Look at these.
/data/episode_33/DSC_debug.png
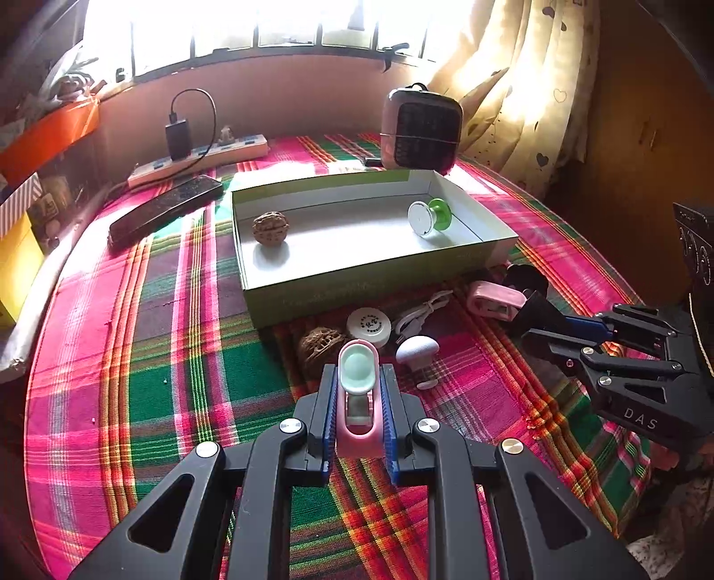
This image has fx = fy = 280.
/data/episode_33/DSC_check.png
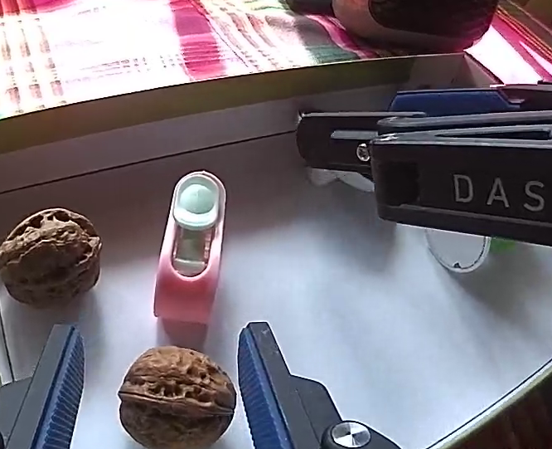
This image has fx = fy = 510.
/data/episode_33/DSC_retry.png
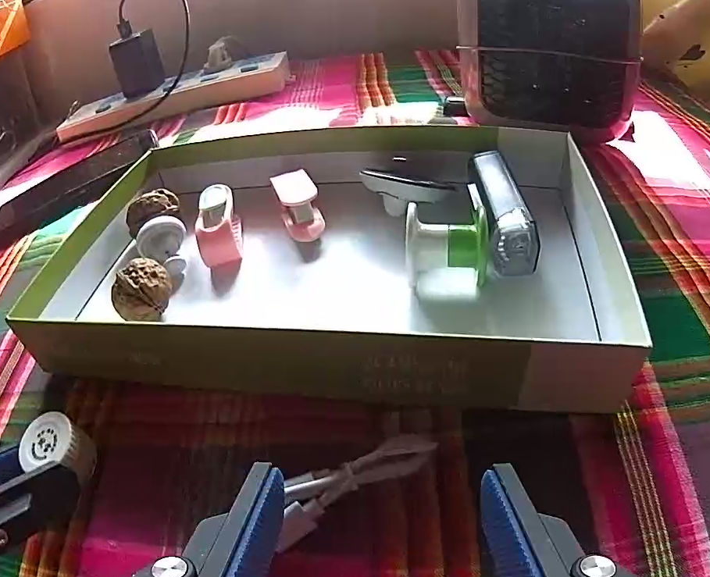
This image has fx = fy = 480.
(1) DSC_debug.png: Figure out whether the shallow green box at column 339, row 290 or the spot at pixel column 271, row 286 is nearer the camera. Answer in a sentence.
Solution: Comparing the spot at pixel column 271, row 286 with the shallow green box at column 339, row 290, the nearer to the camera is the spot at pixel column 271, row 286.
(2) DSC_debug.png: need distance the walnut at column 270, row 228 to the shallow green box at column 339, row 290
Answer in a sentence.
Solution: The distance of the walnut at column 270, row 228 from the shallow green box at column 339, row 290 is about 9.0 cm.
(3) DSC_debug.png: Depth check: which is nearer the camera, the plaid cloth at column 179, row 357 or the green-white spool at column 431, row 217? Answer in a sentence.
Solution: From the camera's viewpoint, the closer of the plaid cloth at column 179, row 357 and the green-white spool at column 431, row 217 is the plaid cloth.
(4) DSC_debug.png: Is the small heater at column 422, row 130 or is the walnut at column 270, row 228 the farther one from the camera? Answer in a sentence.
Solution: Looking at the small heater at column 422, row 130 and the walnut at column 270, row 228, the one further back is the small heater.
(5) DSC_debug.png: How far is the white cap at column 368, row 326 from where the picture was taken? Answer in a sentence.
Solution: The white cap at column 368, row 326 is at a depth of 16.2 cm.
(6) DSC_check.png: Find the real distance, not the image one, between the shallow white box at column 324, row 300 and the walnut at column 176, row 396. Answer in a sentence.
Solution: A string stretched from the shallow white box at column 324, row 300 to the walnut at column 176, row 396 would measure 7.2 cm.
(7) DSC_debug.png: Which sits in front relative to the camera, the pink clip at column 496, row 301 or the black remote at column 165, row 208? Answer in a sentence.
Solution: Between the black remote at column 165, row 208 and the pink clip at column 496, row 301, the nearer to the camera turns out to be the pink clip.
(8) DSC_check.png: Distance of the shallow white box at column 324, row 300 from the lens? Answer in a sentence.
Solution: The range from the camera to the shallow white box at column 324, row 300 is 17.6 cm.
